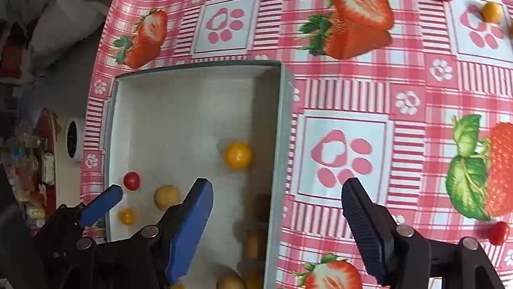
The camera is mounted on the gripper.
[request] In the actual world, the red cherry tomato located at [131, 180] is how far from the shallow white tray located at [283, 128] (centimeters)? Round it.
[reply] My estimate is 20 cm.
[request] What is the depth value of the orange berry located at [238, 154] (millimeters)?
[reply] Somewhere near 186 mm.
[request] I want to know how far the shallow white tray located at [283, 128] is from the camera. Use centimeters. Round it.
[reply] Looks like 17 cm.
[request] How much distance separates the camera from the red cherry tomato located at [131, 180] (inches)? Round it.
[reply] 9 in, roughly.
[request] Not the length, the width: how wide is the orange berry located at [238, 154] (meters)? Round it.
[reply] I'd put it at 0.02 m.
